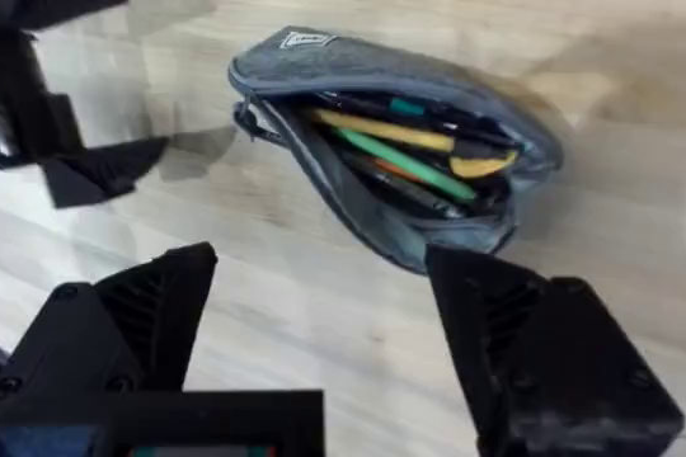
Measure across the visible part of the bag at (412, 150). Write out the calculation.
Actual span ≈ 21.7 cm
Endpoints: (261, 42), (515, 224)
Span in pixels = √((515 - 261)² + (224 - 42)²) = 312 px
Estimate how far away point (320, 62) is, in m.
0.293
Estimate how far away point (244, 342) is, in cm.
47.3
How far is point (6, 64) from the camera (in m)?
0.342
